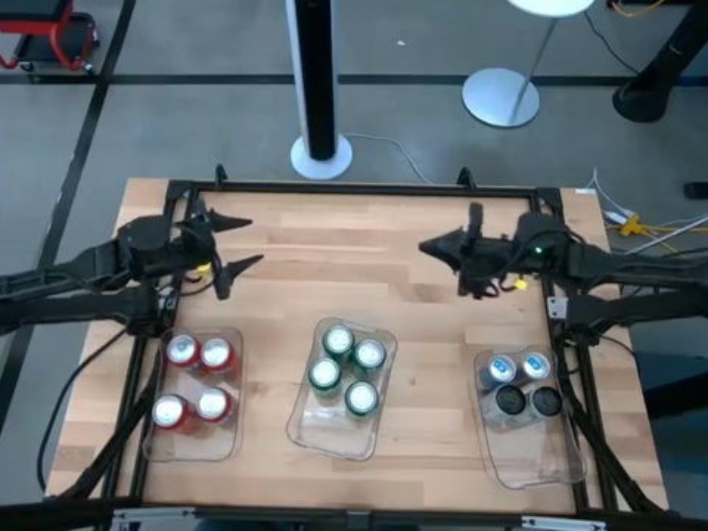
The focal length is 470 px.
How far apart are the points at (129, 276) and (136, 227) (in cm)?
8.7
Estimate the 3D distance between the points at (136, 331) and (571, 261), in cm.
82.3
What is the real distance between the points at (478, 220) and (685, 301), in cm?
37.8
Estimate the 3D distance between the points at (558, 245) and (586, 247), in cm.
7.3
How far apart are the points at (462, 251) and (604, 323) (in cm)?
33.9
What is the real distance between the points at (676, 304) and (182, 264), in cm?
83.2
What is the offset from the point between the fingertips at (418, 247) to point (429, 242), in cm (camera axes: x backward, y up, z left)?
1.1, 0.7, -1.9
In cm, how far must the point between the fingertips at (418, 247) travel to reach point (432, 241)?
2.8
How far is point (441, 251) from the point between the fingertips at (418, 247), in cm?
4.4
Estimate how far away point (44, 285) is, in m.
0.75
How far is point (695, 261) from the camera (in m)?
0.70
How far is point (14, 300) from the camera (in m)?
0.76
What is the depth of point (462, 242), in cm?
77.4
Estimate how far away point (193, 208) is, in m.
0.83
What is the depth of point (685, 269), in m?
0.70
